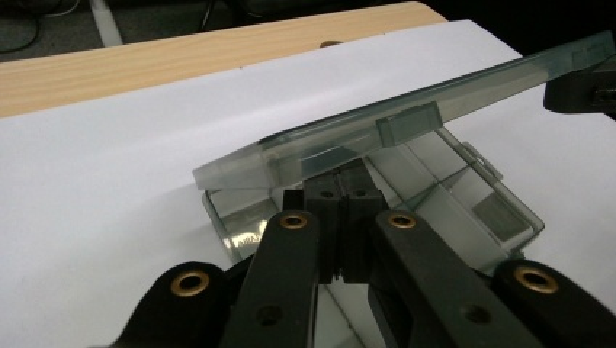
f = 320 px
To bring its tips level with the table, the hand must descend 0.120 m.
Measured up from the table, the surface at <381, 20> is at 0.000 m.
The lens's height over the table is 0.205 m.
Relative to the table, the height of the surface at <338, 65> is 0.015 m.
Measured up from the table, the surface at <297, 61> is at 0.017 m.
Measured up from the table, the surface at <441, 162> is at 0.039 m.
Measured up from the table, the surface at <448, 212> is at 0.033 m.
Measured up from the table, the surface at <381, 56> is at 0.016 m.
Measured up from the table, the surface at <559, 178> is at 0.000 m.
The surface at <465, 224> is 0.035 m above the table.
